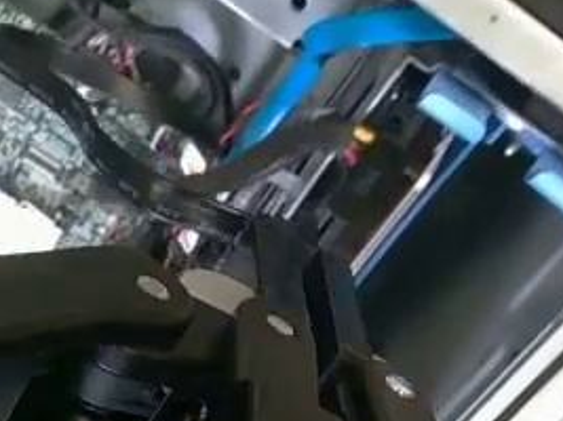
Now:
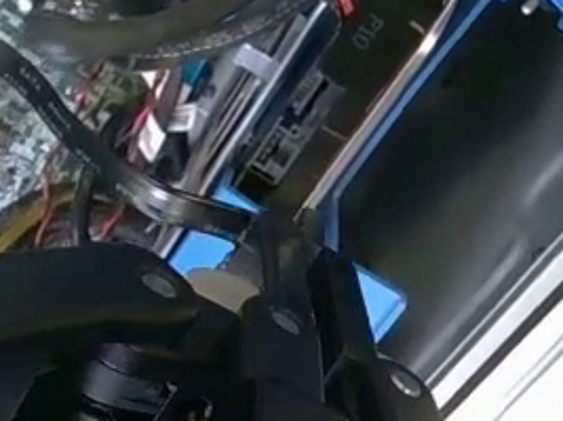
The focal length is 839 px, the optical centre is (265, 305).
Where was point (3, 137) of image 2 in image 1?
[65, 221]
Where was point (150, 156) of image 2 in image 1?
[193, 249]
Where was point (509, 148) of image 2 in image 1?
[502, 257]
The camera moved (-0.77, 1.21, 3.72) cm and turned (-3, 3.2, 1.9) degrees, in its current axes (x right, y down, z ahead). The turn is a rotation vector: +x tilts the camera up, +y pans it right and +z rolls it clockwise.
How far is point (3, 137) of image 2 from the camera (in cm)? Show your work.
Match in image 1: (65, 221)
Lens distortion: small
Without the rotation = (65, 221) rotated by (3, -3.2, -1.9) degrees = (10, 182)
Shift in y = 182 - 137 = 45 px
Pixels from centre = 182 - 305 = -123 px
Depth = (focal length · move down - pixels from centre · move ahead) / shift = (839 · 1.21 - (-123) · 3.72) / 45 = (1015.19 - (-457.56)) / 45 = 1472.75 / 45 = 32.7 cm
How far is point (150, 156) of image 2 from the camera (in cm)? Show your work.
Match in image 1: (193, 249)
Lens distortion: small
Without the rotation = (193, 249) rotated by (3, -3.2, -1.9) degrees = (142, 207)
Shift in y = 207 - 156 = 51 px
Pixels from centre = 207 - 305 = -98 px
Depth = (focal length · move down - pixels from centre · move ahead) / shift = (839 · 1.21 - (-98) · 3.72) / 51 = (1015.19 - (-364.56)) / 51 = 1379.75 / 51 = 27.1 cm
